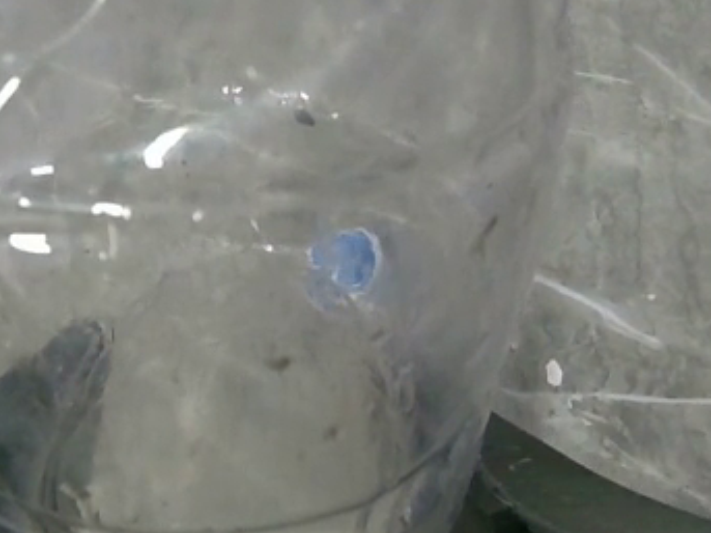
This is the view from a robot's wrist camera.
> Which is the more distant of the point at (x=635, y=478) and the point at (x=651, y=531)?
The point at (x=635, y=478).
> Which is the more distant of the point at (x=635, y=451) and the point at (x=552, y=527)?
The point at (x=635, y=451).
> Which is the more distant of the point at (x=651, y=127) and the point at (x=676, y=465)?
The point at (x=651, y=127).
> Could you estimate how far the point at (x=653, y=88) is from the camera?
0.286 m.
